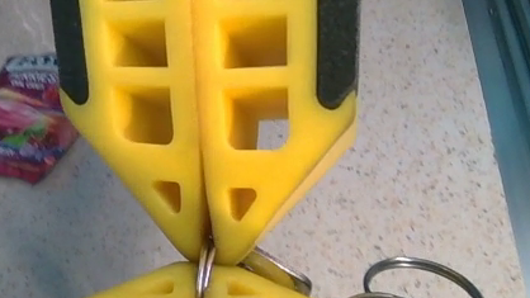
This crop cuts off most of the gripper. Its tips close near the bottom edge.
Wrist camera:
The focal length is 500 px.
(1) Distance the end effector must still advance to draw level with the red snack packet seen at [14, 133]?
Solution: Around 0.310 meters forward.
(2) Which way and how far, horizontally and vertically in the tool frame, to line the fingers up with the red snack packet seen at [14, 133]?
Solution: Go 0.166 meters left and 0.146 meters down.
